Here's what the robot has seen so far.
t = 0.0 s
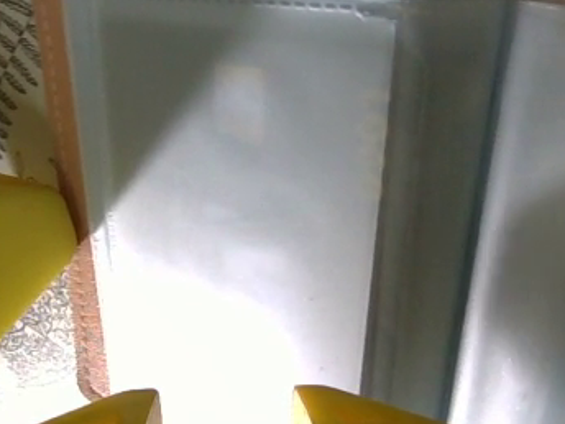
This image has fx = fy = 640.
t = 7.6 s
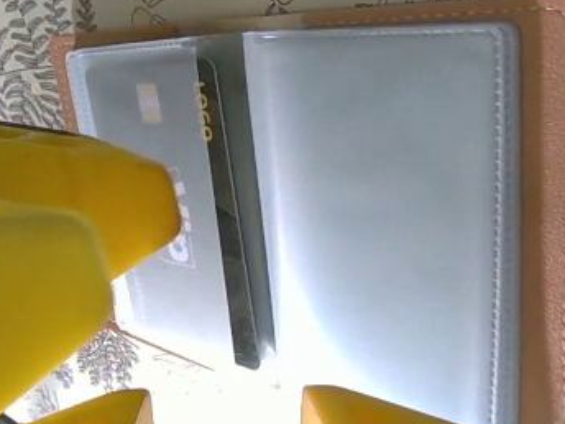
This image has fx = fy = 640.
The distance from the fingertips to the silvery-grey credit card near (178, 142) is 9.0 centimetres.
